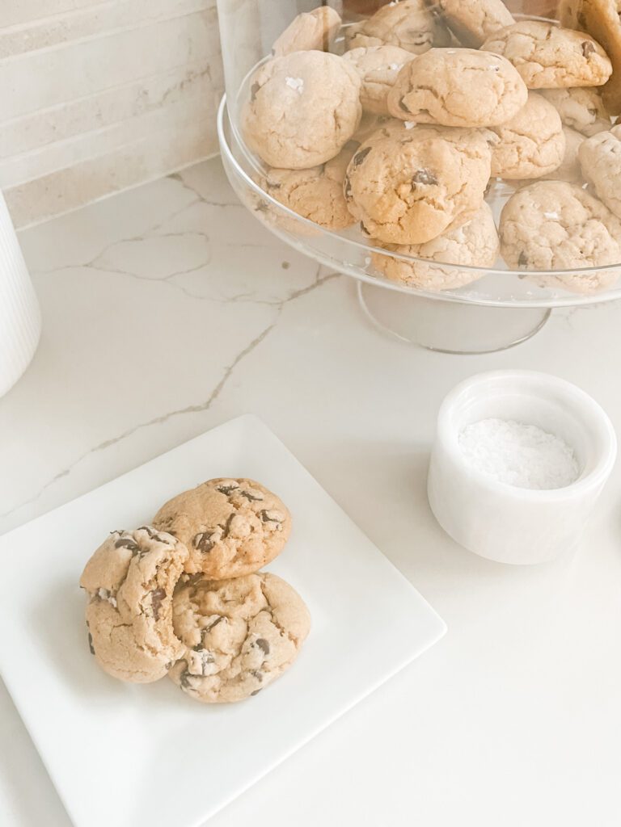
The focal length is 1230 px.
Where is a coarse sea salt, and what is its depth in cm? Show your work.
Position in the image: (518, 454)
Opposite edges: (458, 436), (579, 472)
Size in the image = sqrt((579 - 458)**2 + (472 - 436)**2) = 126 px
Real size ~ 6.1 cm
Distance = focal length * real size / size in the image = 1230 * 6.1 / 126 = 59.5 cm
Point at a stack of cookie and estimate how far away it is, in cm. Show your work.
Position in the image: (199, 594)
Opposite edges: (106, 670), (289, 518)
Size in the image = sqrt((289 - 106)**2 + (670 - 518)**2) = 238 px
Real size ~ 10.8 cm
Distance = focal length * real size / size in the image = 1230 * 10.8 / 238 = 55.8 cm
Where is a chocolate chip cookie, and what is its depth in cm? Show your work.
Position in the image: (134, 604)
Opposite edges: (131, 682), (137, 529)
Size in the image = sqrt((137 - 131)**2 + (682 - 529)**2) = 153 px
Real size ~ 6.8 cm
Distance = focal length * real size / size in the image = 1230 * 6.8 / 153 = 54.7 cm
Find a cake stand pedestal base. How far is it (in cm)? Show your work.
Position in the image: (449, 321)
Opposite edges: (363, 309), (540, 329)
Size in the image = sqrt((540 - 363)**2 + (329 - 309)**2) = 178 px
Real size ~ 10.8 cm
Distance = focal length * real size / size in the image = 1230 * 10.8 / 178 = 74.6 cm
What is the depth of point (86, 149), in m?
0.814
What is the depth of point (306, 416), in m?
0.689
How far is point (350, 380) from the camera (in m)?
0.710
